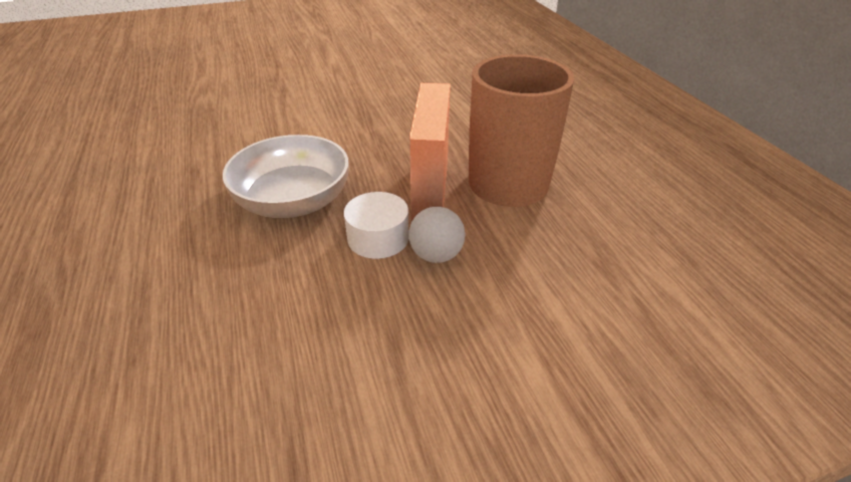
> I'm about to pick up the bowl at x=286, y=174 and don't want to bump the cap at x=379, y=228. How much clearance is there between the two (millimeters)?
21 mm
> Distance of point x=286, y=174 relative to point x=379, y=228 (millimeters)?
134 mm
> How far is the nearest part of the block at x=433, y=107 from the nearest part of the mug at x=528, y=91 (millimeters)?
17 mm
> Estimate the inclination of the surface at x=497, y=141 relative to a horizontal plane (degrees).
89°
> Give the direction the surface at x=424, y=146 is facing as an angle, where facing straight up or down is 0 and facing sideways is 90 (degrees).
90°
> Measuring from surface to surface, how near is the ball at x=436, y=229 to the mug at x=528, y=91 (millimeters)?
58 mm
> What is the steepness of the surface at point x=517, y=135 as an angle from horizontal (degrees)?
89°
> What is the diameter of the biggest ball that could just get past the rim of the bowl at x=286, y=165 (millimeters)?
95 mm
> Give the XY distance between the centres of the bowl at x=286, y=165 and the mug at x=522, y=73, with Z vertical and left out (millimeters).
186 mm
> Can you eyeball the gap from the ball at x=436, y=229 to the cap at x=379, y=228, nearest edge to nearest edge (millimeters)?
5 mm
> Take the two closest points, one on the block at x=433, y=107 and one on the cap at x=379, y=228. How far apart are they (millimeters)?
7 mm
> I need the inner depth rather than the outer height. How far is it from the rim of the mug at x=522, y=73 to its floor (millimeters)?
89 mm
